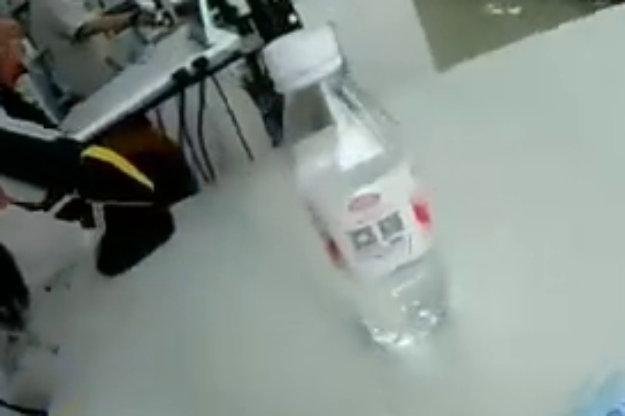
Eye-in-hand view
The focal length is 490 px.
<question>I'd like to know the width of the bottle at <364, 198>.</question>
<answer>4.9 centimetres</answer>
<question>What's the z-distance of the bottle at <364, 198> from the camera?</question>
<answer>20.5 centimetres</answer>
